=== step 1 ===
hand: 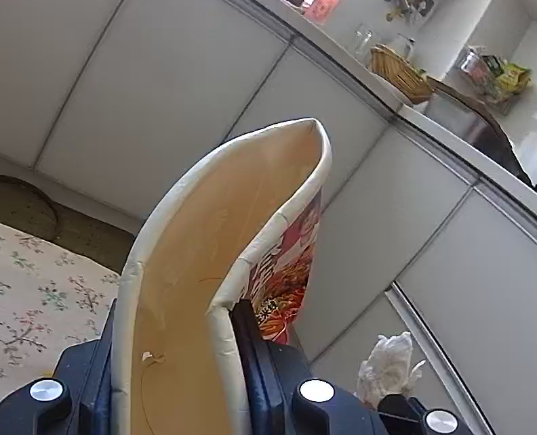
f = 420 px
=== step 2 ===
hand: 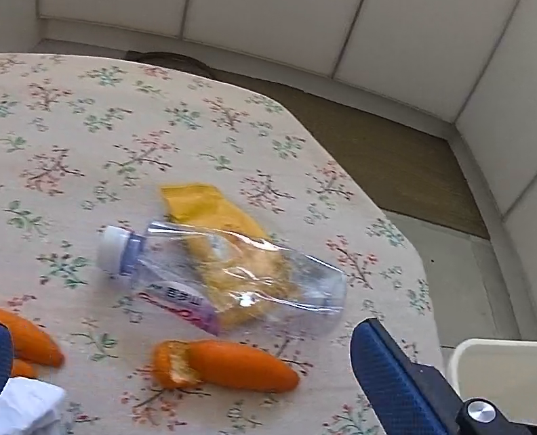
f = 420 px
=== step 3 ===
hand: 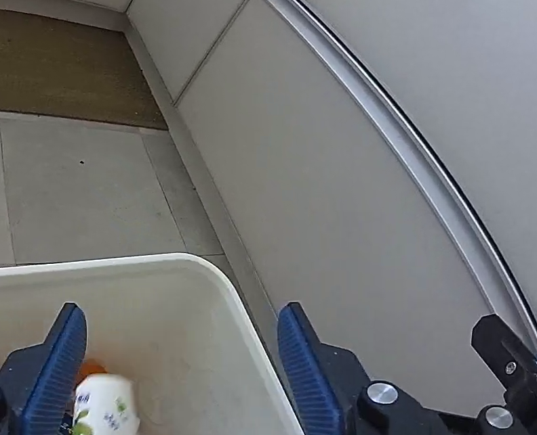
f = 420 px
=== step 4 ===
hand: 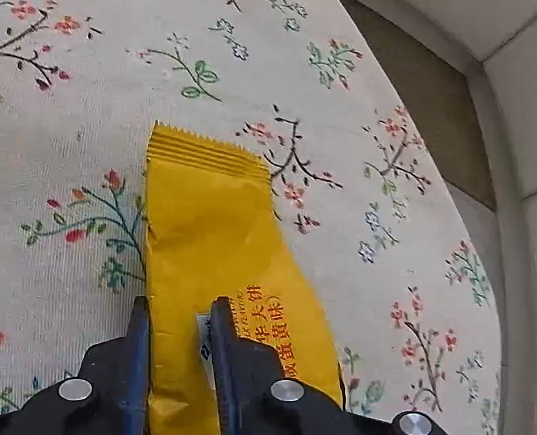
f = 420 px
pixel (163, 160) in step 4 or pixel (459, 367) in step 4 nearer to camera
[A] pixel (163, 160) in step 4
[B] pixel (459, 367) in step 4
[A] pixel (163, 160) in step 4
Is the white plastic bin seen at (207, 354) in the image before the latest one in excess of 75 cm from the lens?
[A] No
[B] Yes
[A] No
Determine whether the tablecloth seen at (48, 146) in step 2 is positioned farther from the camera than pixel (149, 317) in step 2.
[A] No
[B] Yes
[B] Yes
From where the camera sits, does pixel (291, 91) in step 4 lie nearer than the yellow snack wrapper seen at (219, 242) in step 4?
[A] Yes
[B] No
[B] No
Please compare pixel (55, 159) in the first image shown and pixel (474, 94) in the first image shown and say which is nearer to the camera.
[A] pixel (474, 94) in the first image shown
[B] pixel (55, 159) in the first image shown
[B] pixel (55, 159) in the first image shown
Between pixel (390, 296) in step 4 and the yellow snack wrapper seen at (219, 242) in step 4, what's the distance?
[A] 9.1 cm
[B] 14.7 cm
[A] 9.1 cm
